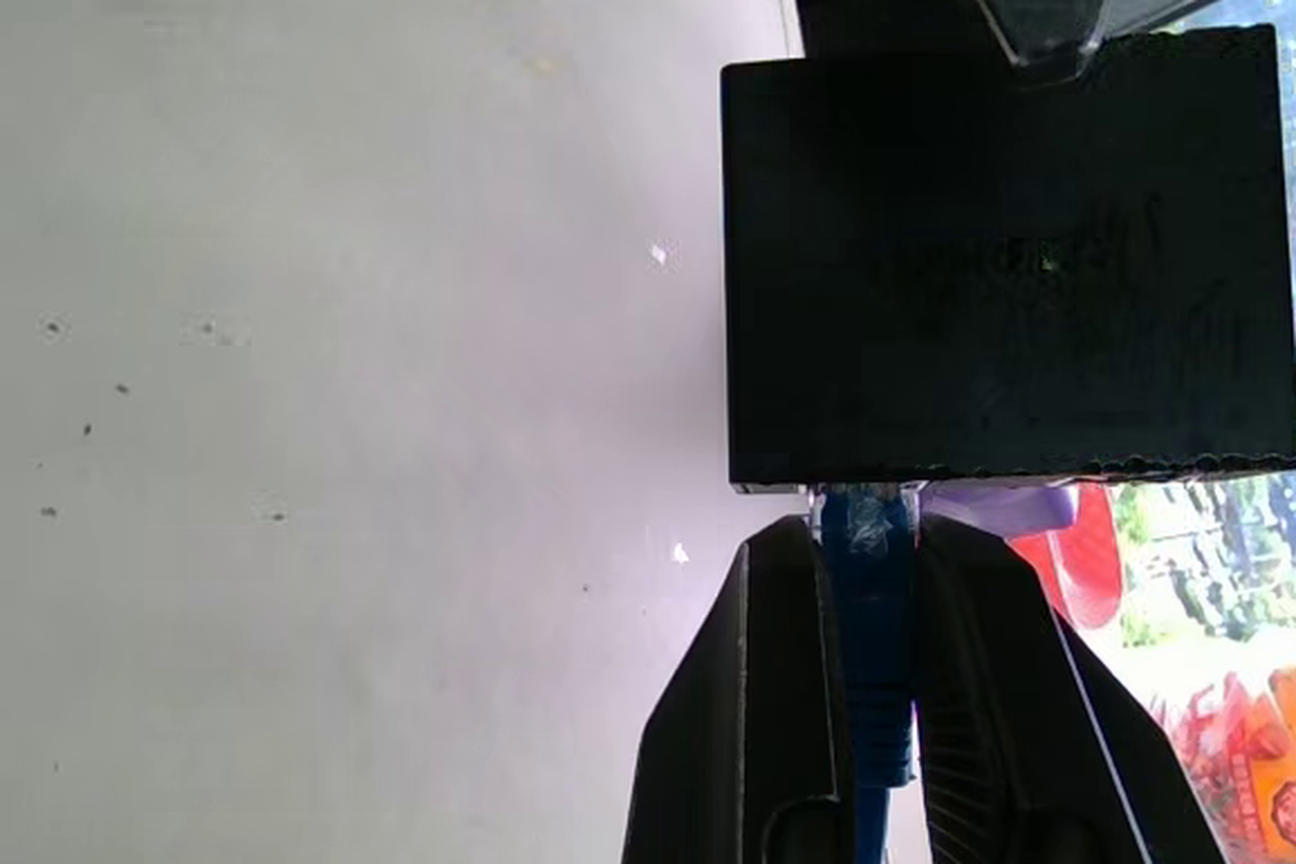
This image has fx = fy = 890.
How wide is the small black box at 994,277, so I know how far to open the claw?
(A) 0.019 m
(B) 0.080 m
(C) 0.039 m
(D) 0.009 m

(C)

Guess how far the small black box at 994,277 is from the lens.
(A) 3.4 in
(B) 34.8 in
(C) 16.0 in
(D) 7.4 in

(A)

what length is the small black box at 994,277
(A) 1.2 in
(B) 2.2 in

(B)

